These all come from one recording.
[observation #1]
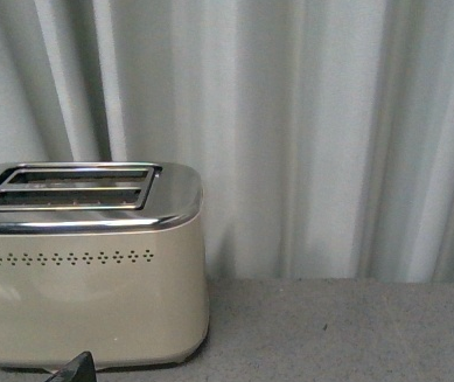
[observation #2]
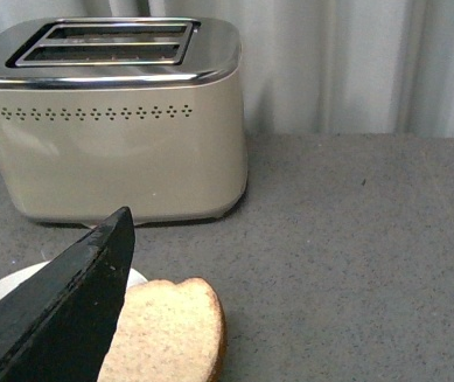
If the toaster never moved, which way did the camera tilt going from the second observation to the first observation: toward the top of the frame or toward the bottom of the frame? toward the top of the frame
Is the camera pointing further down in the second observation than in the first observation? yes
